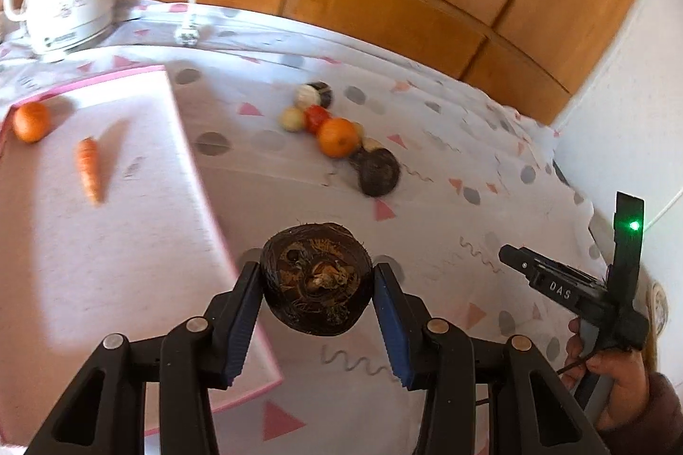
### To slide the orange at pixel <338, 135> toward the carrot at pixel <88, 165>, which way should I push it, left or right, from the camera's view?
left

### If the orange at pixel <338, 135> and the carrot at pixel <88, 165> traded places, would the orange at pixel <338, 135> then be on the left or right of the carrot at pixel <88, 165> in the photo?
left

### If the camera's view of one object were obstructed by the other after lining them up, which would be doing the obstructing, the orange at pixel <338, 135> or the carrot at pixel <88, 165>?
the carrot

